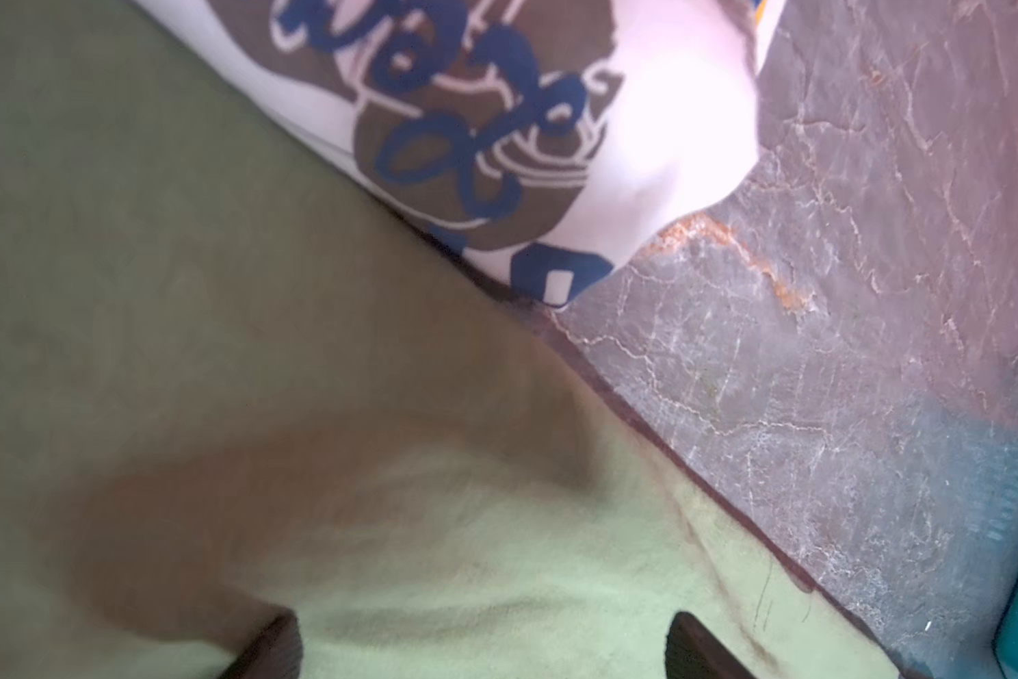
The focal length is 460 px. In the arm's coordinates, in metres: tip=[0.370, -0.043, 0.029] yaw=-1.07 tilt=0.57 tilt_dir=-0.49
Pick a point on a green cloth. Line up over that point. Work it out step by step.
Green cloth: at (183, 408)
Spot straight below the gripper: (440, 594)
Error right in the image ≈ -0.048 m
Error up in the image ≈ 0.047 m
Image right, in the arm's axes = (cos(yaw), sin(yaw)) = (cos(-1.07), sin(-1.07)) = (0.480, -0.877)
Image up, in the arm's axes = (-sin(yaw), cos(yaw)) = (0.877, 0.480)
Move = error right × image right + error up × image up = -0.048 × (0.480, -0.877) + 0.047 × (0.877, 0.480) = (0.018, 0.065) m
Target = tip + move = (0.370, -0.043) + (0.018, 0.065) = (0.388, 0.022) m
Distance to move = √(0.018² + 0.065²) = 0.067 m
Lined up to begin with (within 0.02 m)? 0.067 ≥ 0.02, so no
